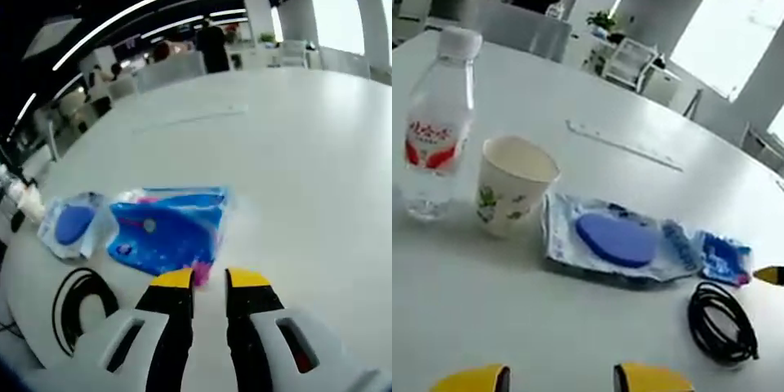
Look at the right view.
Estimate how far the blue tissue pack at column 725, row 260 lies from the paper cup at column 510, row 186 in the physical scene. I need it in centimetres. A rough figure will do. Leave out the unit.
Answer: 36
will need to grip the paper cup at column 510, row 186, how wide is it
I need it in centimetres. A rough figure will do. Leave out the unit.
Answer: 6
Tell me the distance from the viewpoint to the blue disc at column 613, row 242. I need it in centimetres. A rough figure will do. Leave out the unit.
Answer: 34
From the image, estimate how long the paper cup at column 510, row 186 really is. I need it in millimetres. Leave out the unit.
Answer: 91
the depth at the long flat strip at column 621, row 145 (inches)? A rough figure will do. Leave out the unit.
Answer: 24
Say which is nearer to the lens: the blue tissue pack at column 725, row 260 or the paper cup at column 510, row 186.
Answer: paper cup
